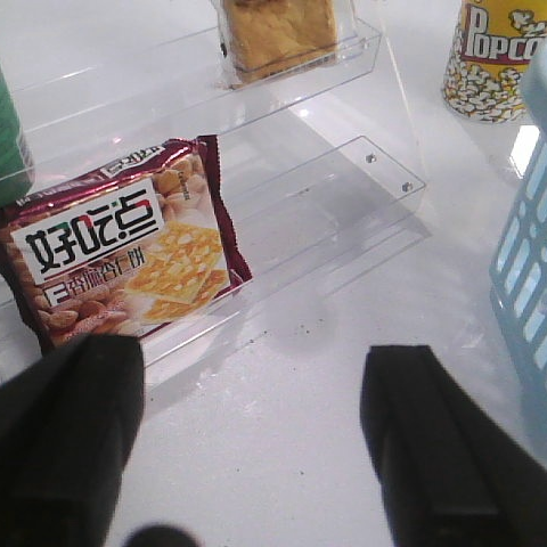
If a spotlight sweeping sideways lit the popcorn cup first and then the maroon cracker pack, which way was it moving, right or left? left
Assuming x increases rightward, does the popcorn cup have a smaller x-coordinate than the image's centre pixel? no
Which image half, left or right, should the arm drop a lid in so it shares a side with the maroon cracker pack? left
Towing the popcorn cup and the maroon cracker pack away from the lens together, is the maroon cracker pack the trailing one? yes
